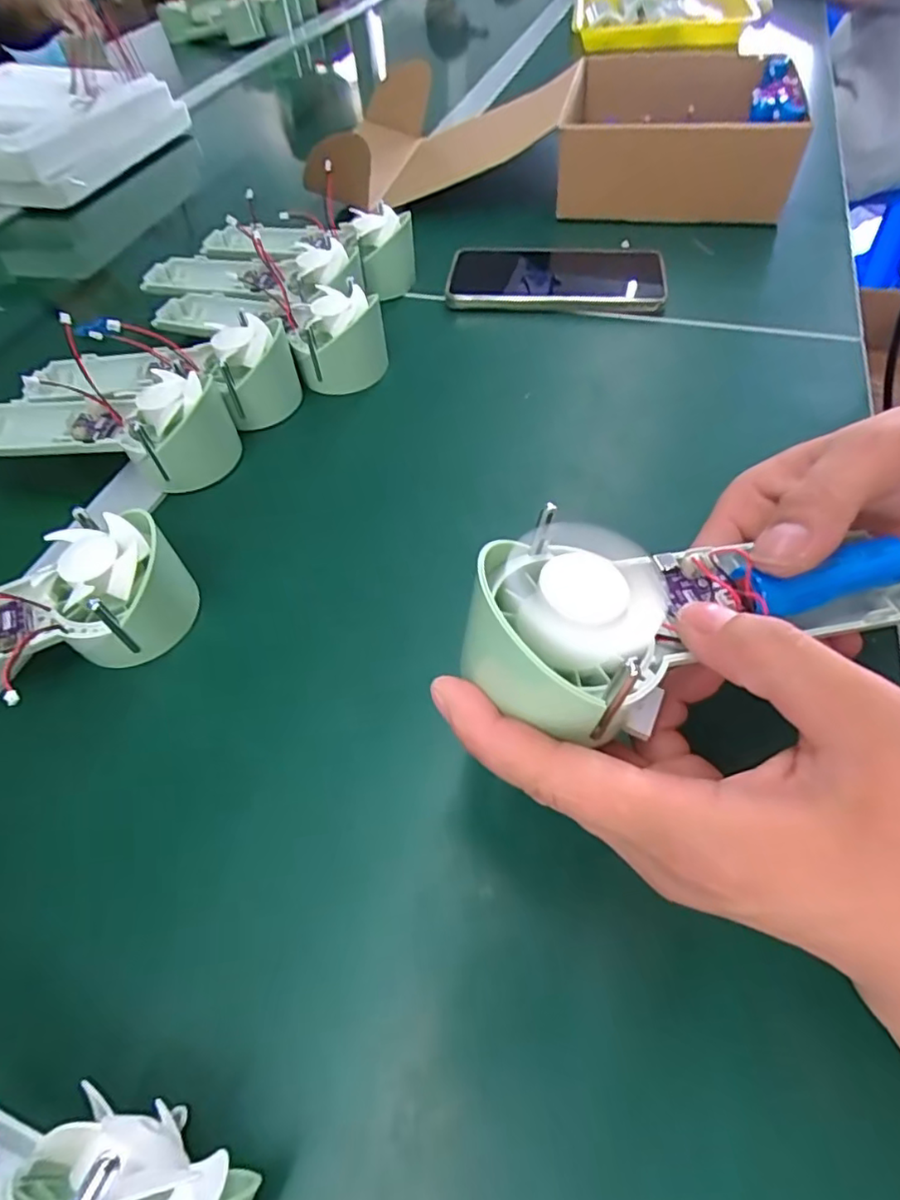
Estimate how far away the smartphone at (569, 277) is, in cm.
47.3
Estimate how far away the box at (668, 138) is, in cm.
55.3
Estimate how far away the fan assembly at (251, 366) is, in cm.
38.7
